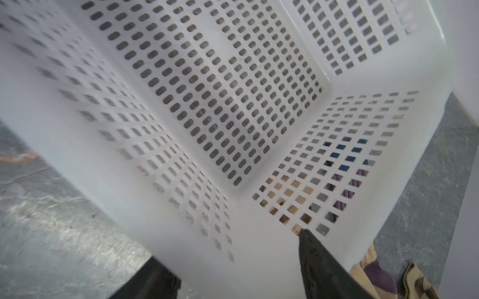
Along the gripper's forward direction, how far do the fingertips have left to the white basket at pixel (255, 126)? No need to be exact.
0.12 m

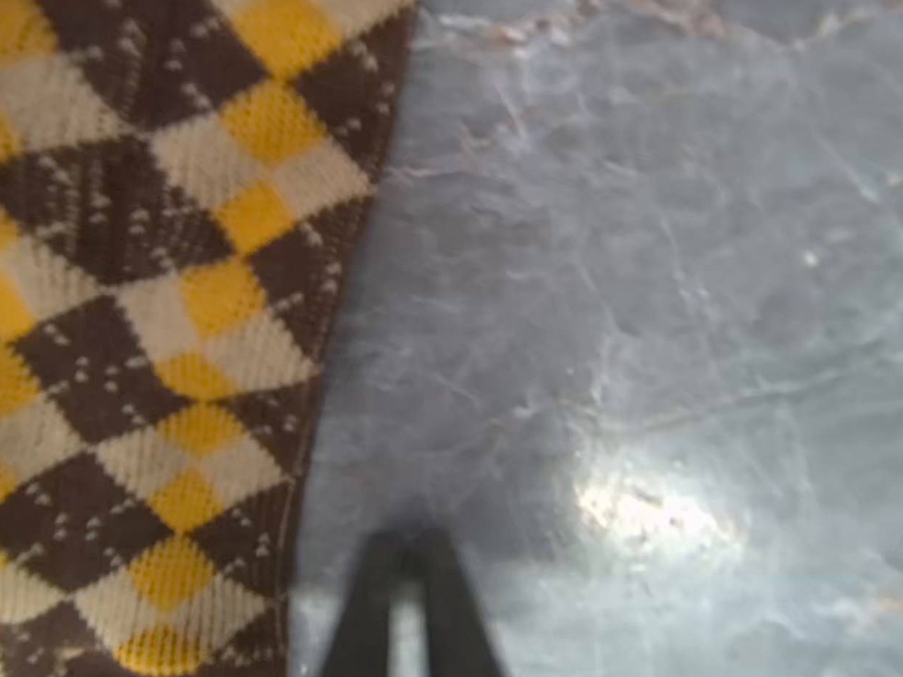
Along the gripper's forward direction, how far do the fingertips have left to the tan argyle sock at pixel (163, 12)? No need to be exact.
0.02 m

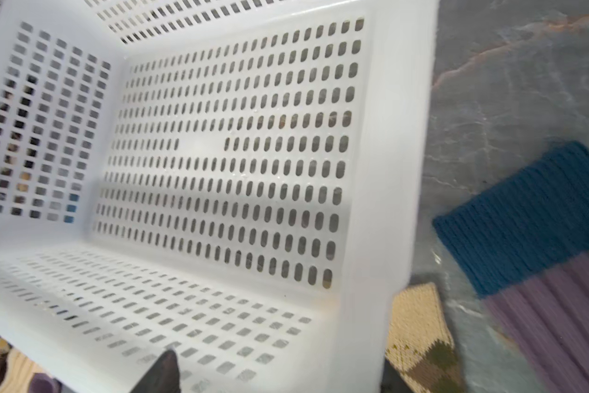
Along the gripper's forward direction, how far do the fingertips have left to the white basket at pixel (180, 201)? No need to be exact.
0.16 m

